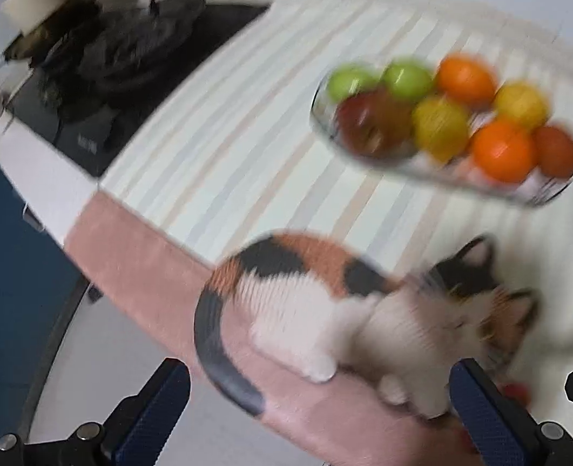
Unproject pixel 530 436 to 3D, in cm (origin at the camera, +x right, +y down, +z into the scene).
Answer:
(5.9, 4.9, 5.3)

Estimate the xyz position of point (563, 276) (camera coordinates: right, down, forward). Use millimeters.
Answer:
(249, 33, 221)

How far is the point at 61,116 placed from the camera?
48.0 cm

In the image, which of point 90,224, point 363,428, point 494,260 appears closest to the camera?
point 363,428

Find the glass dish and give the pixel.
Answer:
[532,193]

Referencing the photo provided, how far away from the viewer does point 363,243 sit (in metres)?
0.274

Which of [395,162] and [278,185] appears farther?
[278,185]

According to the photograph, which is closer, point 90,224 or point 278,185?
point 278,185

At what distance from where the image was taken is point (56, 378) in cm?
112.0

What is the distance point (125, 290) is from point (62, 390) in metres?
1.295

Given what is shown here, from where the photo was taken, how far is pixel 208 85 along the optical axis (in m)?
0.404

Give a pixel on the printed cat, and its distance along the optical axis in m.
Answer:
[370, 310], 0.251 m

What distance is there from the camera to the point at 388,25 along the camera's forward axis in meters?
0.395

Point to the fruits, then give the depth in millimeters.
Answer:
(451,120), 239 millimeters

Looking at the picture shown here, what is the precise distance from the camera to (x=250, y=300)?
275 mm

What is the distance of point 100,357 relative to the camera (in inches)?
43.79

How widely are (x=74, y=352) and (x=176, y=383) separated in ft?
4.734

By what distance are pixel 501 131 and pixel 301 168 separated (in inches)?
7.47

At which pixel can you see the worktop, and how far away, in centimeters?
(262,153), 33.5 centimeters

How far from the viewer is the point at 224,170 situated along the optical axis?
33.6 cm

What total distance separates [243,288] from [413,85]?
0.801ft
